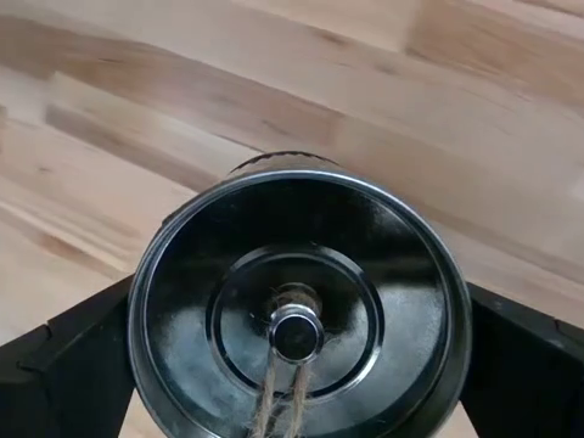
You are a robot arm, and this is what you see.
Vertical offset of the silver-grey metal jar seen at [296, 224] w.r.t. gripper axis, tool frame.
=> up 0.025 m
